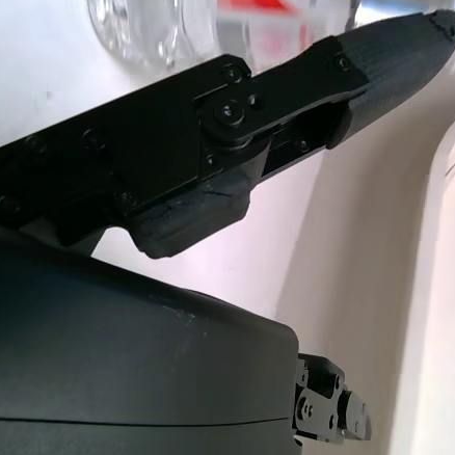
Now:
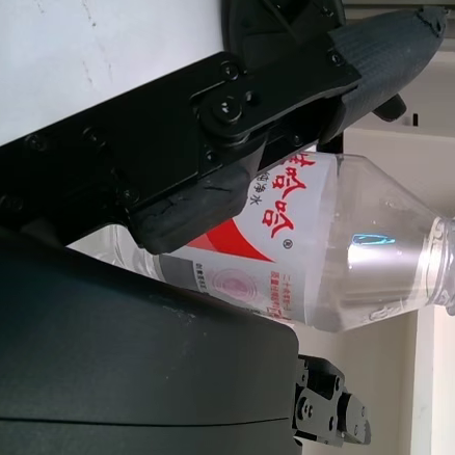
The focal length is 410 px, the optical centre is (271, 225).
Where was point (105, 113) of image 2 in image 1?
on the gripper
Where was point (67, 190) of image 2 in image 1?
on the gripper
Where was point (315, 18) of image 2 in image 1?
out of view
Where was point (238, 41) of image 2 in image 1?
out of view
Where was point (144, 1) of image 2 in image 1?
out of view
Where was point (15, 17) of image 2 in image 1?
out of view
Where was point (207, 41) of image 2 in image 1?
out of view
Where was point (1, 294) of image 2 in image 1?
on the gripper
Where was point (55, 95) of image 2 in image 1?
out of view
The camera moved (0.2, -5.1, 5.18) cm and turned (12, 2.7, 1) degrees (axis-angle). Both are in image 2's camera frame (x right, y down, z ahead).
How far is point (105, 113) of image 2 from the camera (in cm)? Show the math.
Match in image 1: it moves with the camera, so can't triangulate
Estimated depth ≈ 7.4 cm
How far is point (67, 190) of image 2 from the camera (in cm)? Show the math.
Match in image 1: it moves with the camera, so can't triangulate
Estimated depth ≈ 7.0 cm
